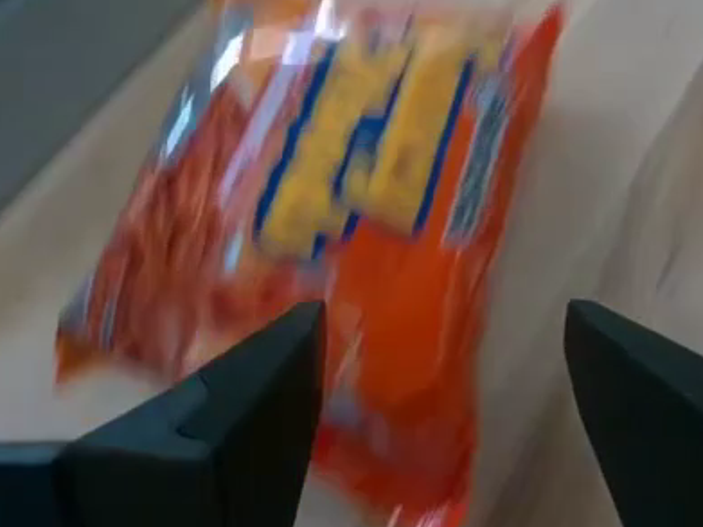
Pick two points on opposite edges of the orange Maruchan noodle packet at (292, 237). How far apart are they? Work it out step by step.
Physical size ≈ 9.7 cm
Edges: (128, 205), (484, 276)
Size in the image = √((484 - 128)² + (276 - 205)²) = 363 px
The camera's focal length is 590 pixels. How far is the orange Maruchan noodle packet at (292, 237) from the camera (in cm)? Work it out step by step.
Depth = focal length · physical size / size in the image = 590 · 9.7 / 363 = 15.8 cm
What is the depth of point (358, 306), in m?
0.137
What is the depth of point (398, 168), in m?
0.151
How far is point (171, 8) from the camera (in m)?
0.241
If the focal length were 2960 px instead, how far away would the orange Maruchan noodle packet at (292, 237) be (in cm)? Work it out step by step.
Depth = focal length · physical size / size in the image = 2960 · 9.7 / 363 = 79.1 cm
